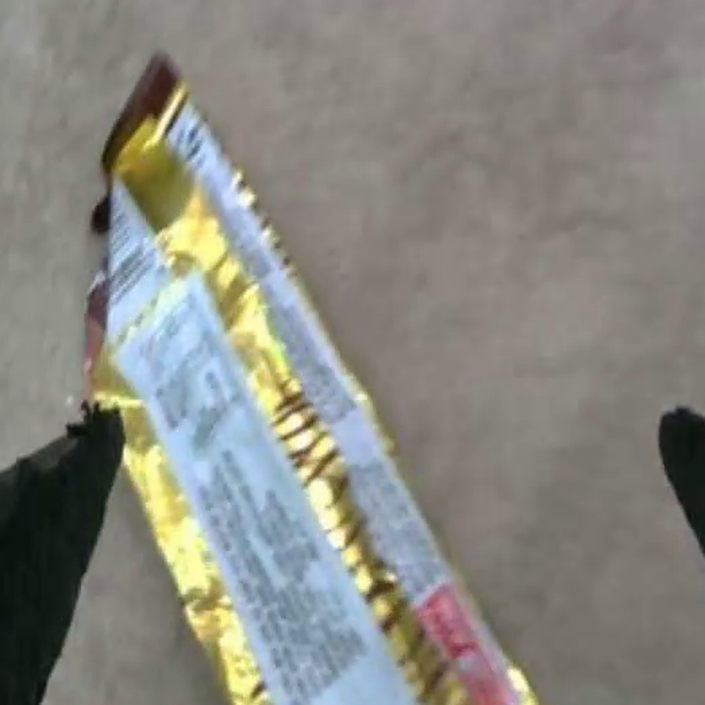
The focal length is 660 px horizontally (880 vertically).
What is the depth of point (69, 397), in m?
0.22
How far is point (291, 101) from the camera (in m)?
0.24
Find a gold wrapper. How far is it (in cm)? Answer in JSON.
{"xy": [300, 513], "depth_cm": 19.3}
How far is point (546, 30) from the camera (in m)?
0.24
